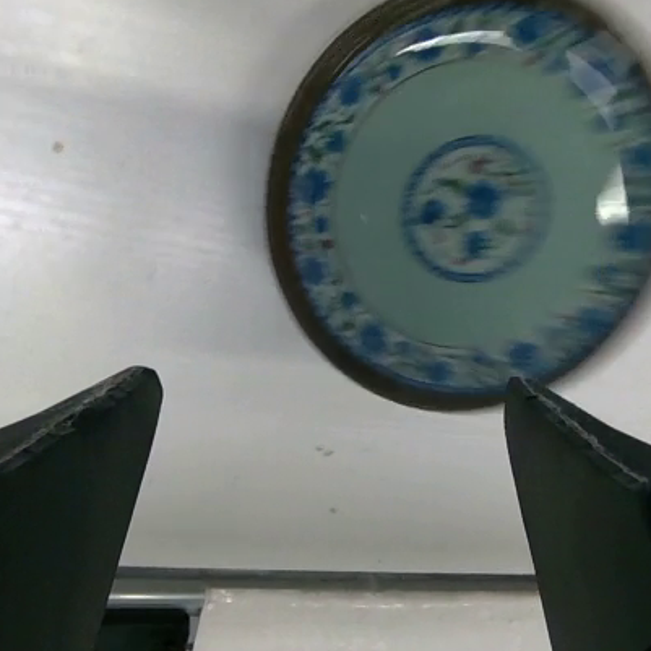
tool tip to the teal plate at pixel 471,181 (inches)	4.7
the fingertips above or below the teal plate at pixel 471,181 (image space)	below
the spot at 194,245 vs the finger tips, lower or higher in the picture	higher
